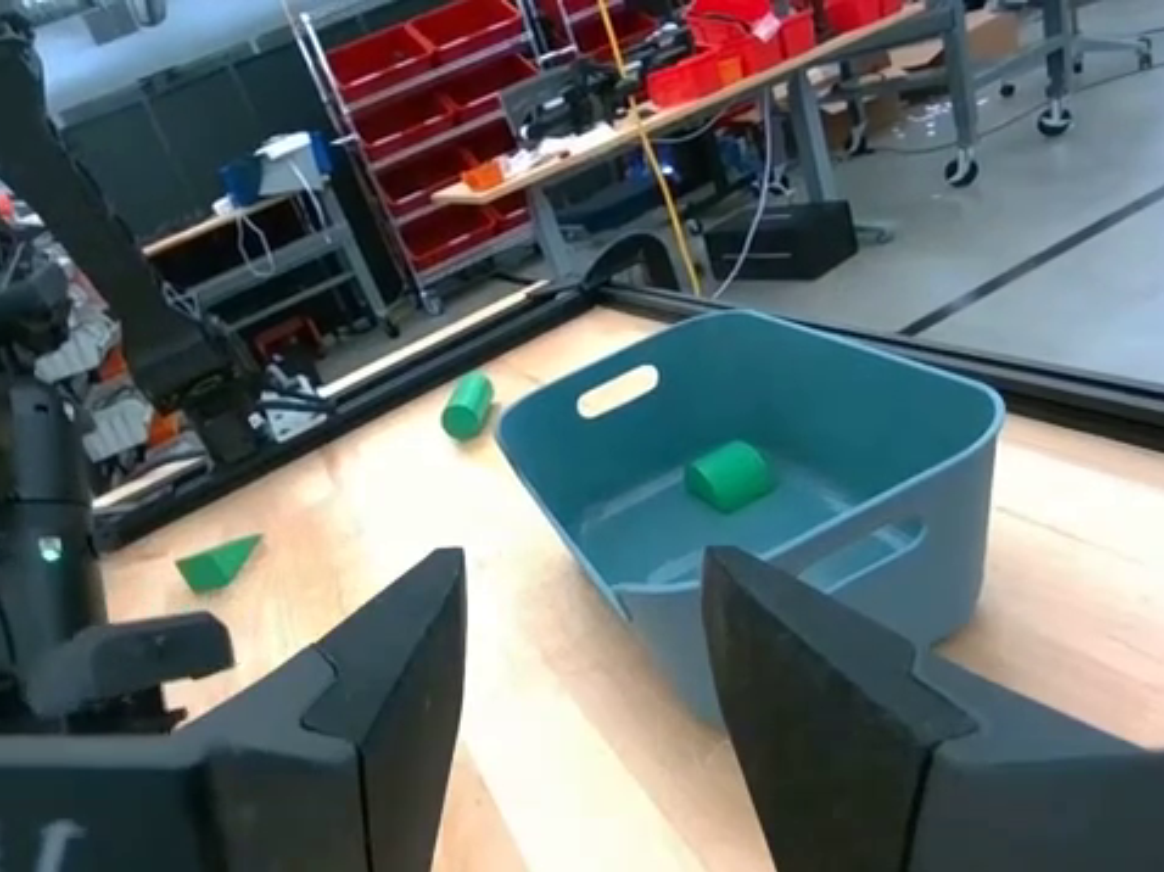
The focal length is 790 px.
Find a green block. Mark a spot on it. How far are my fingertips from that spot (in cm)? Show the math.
Where the fingertips would meet: at (579, 579), depth ≈ 10.9 cm
Green block: at (213, 568), depth ≈ 54.3 cm
Ahead = object depth − fingertip depth = 54.3 − 10.9 = 43.4 cm
Right of the fingertips ≈ -21.0 cm
Down from the fingertips ≈ 6.7 cm
Straight-line distance = √(ahead² + right² + down²) = √(43.4² + (-21.0)² + 6.7²) = 48.7 cm
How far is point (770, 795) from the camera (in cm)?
8.4
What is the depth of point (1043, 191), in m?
2.849
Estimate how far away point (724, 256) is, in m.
3.214
